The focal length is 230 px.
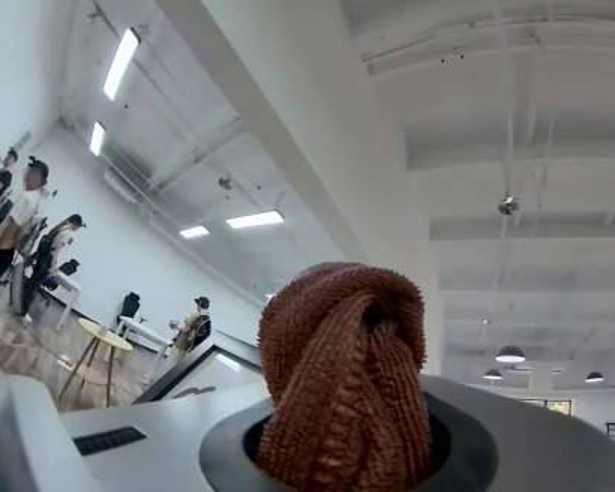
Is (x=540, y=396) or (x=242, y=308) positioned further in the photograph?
(x=242, y=308)

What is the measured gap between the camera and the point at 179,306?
6.34 meters

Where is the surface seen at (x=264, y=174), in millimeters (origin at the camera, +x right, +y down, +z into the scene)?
(-745, -1209, 3847)

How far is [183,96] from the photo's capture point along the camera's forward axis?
114.23 inches

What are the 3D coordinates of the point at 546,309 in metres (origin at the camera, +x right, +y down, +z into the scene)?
(4.877, 1.310, 3.004)

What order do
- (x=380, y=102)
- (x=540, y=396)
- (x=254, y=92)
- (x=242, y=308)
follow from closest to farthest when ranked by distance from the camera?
(x=254, y=92) → (x=380, y=102) → (x=540, y=396) → (x=242, y=308)

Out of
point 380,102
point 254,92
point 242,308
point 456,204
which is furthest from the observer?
point 242,308

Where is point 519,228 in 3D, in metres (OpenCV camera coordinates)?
(3.088, -0.298, 2.458)

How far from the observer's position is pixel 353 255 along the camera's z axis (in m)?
1.84

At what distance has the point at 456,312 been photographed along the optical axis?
15.176 ft

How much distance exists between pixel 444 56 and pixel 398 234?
5.886ft

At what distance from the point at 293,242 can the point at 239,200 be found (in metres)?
1.53

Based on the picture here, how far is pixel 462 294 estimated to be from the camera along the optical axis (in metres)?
3.99

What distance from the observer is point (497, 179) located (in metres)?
2.12

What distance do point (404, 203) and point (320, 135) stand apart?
1.65m

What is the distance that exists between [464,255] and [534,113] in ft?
8.45

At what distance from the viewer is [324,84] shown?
1323 millimetres

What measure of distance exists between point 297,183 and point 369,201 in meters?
0.70

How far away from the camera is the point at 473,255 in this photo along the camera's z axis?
10.622 ft

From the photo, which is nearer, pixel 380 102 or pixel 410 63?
pixel 410 63

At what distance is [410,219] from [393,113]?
1318 mm

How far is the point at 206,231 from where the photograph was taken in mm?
5075
